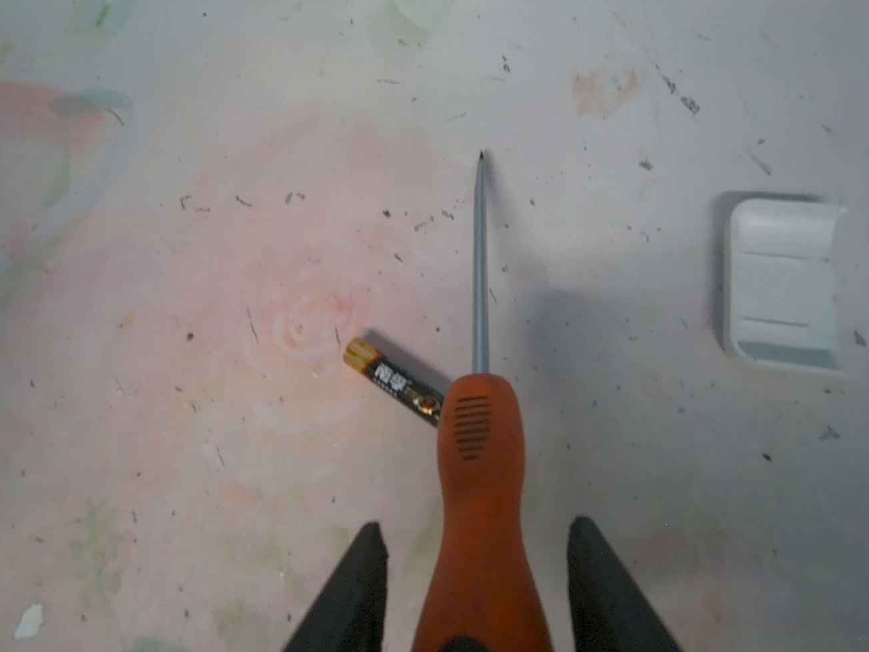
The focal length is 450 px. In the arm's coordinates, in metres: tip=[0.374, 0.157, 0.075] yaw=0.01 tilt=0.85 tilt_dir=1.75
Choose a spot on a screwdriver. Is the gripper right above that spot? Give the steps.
Screwdriver: pixel (481, 441)
Spot straight below the gripper: (465, 543)
Gap right in the image ≈ 0.003 m
Gap up in the image ≈ 0.020 m
Image right, in the arm's axes = (cos(yaw), sin(yaw)) = (cos(0.01), sin(0.01)) = (1.000, 0.010)
Image up, in the arm's axes = (-sin(yaw), cos(yaw)) = (-0.010, 1.000)
Move = gap right * image right + gap up * image up = 0.003 * (1.000, 0.010) + 0.020 * (-0.010, 1.000) = (0.003, 0.020) m
New position = tip + move = (0.374, 0.157) + (0.003, 0.020) = (0.377, 0.177) m
Distance to move = sqrt(0.003^2 + 0.020^2) = 0.02022 m
Lined up (within 0.02 m)? 0.02022 >= 0.02, so no
